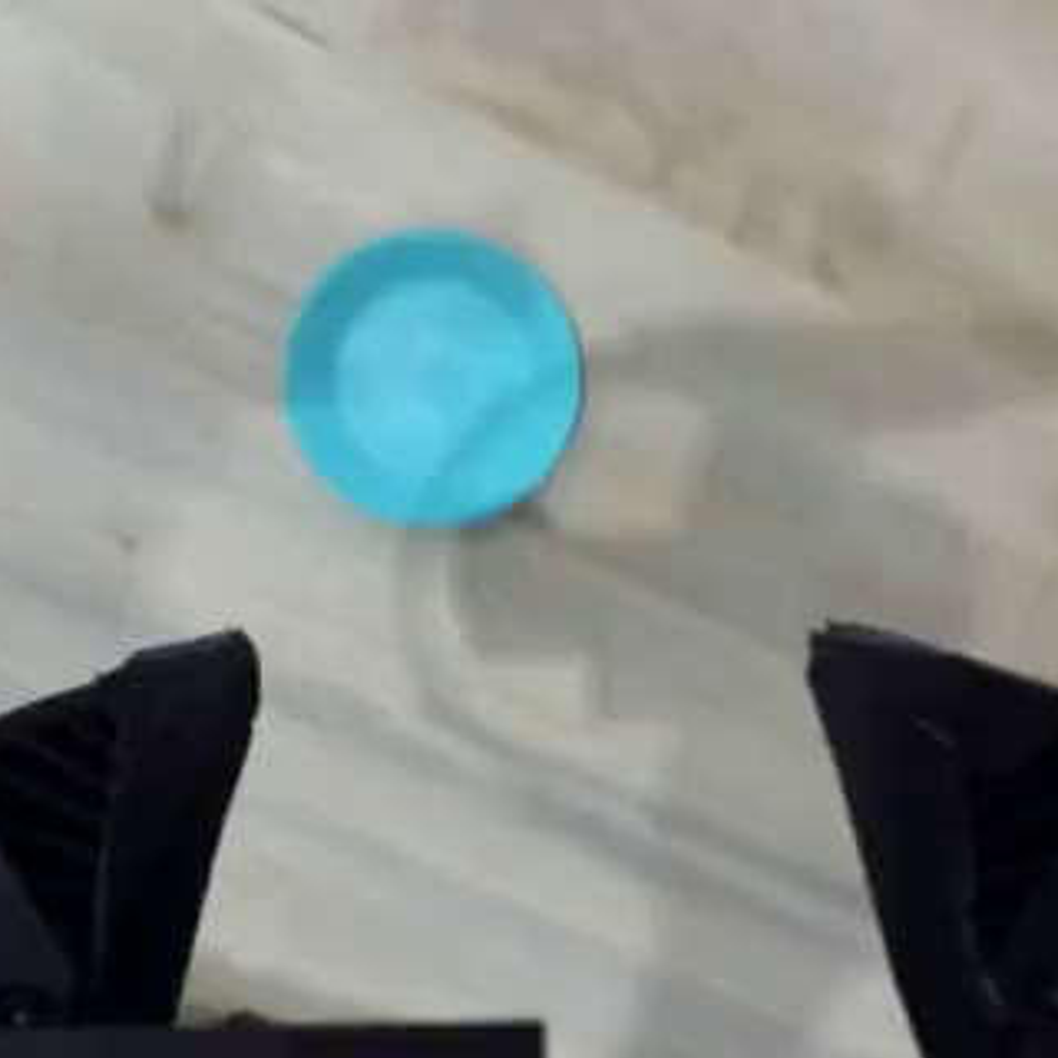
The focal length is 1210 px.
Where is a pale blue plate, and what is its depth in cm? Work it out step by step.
Location: (434, 378)
Endpoints: (285, 376), (580, 376)
Span in pixels = 580 - 285 = 295 px
Physical span ≈ 11.3 cm
Depth = focal length × physical span / span in pixels = 1210 × 11.3 / 295 = 46.3 cm
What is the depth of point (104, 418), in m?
0.478
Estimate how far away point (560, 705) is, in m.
0.494
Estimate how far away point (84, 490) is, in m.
0.483
